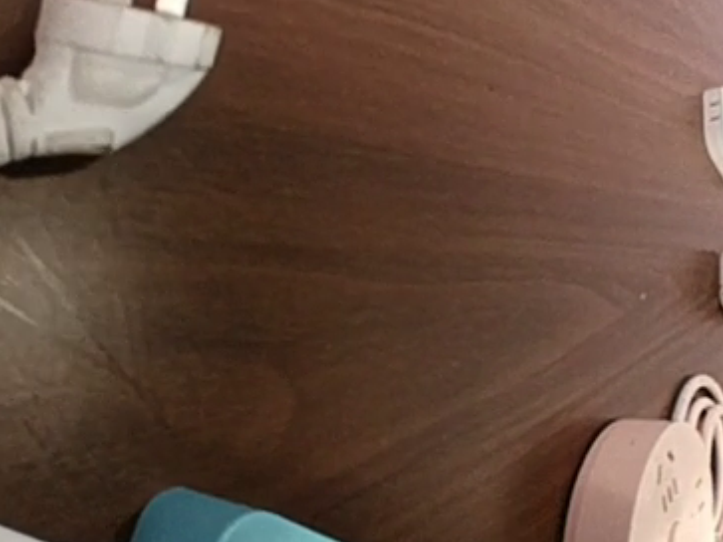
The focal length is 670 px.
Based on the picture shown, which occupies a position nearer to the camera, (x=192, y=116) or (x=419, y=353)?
(x=192, y=116)

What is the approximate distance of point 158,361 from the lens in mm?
135

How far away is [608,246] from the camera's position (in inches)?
10.97

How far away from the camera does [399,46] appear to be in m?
0.20

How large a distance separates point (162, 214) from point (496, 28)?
15.7 centimetres

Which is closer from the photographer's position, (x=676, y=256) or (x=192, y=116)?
(x=192, y=116)

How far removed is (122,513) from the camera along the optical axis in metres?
0.12

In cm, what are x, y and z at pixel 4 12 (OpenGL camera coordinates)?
(-7.3, 5.4, -11.8)

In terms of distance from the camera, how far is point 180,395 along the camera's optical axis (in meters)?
0.14

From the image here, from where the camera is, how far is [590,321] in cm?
26.1

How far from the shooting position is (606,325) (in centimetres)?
27.0

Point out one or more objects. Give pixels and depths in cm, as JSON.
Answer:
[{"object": "loose white plug", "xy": [104, 44], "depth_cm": 10.5}]

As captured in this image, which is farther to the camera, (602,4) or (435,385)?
(602,4)

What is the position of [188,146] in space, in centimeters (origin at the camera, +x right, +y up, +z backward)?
(-3.9, 2.8, -14.6)

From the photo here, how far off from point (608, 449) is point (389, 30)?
172 mm

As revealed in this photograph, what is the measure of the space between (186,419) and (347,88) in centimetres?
9.9

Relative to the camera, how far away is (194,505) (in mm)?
117

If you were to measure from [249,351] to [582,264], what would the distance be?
0.524ft
